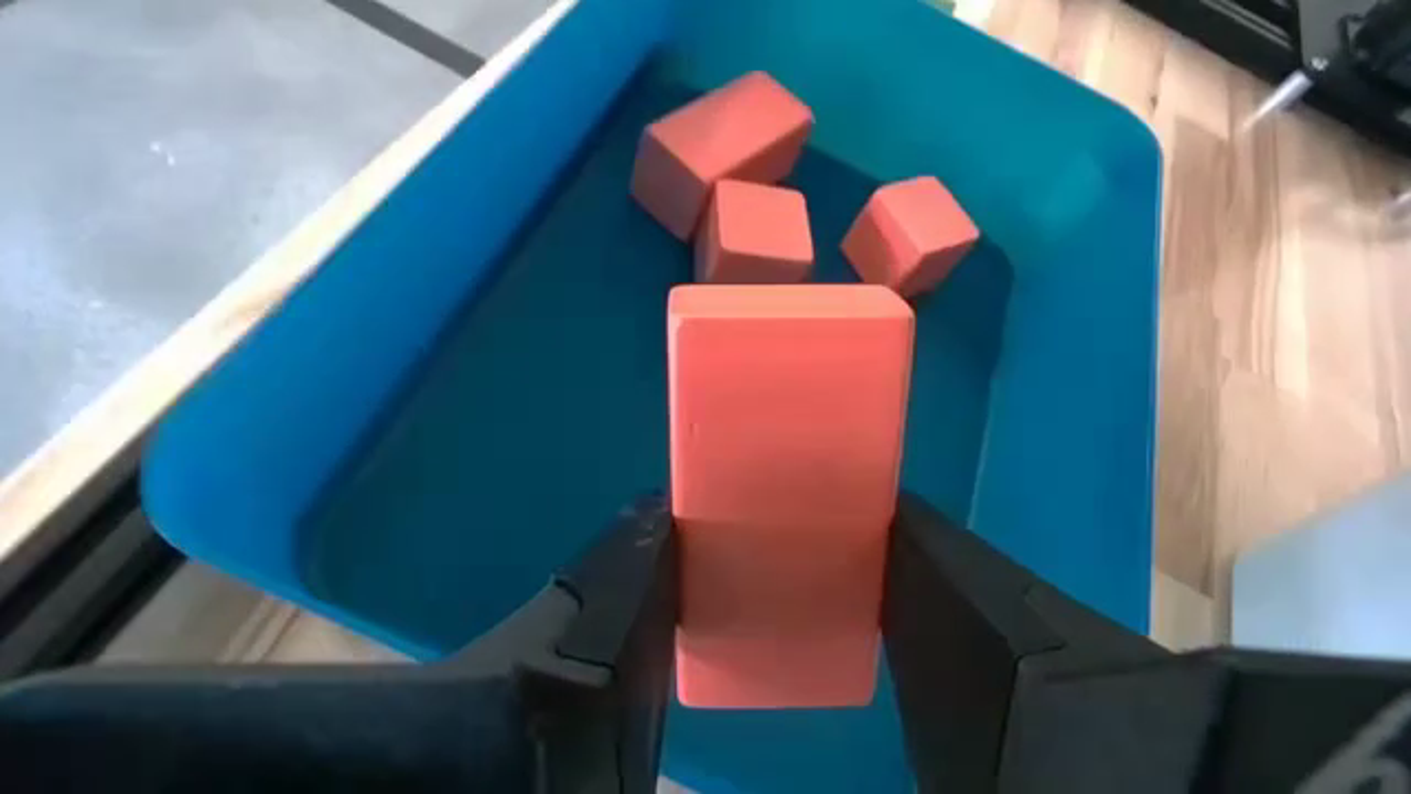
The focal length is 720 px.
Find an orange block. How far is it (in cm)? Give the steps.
Position in the image: (790, 353)
Edge pixels: (673, 496), (896, 496)
Span in pixels = 896 - 673 = 223 px
Physical span ≈ 2.9 cm
Depth = focal length × physical span / span in pixels = 720 × 2.9 / 223 = 9.4 cm
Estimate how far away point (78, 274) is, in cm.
103.4
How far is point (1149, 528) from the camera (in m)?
0.159
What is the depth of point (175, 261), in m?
1.083
